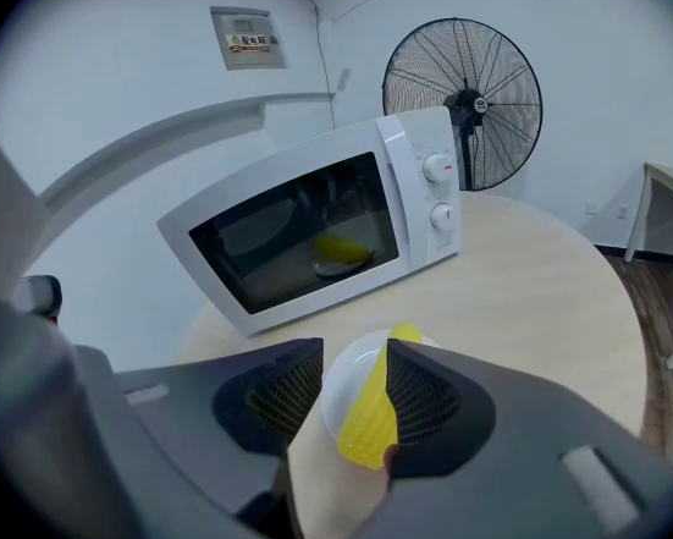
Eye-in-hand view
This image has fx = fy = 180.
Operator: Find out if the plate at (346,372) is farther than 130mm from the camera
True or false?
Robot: True.
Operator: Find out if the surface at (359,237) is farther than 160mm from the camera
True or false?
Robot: True.
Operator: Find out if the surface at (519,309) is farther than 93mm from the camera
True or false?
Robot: True.
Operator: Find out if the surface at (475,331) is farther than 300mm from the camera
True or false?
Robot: False.
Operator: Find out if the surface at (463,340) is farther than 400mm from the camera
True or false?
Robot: False.
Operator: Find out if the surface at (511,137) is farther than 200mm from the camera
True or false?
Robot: True.
